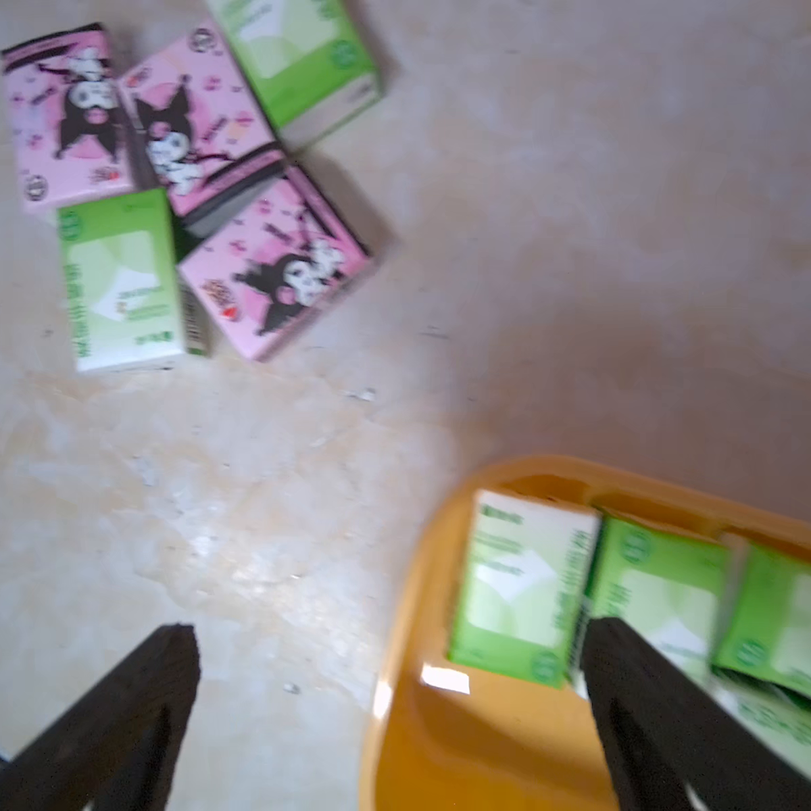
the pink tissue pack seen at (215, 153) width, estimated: 54 mm.
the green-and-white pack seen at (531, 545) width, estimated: 47 mm.
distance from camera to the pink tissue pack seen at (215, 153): 205 mm.
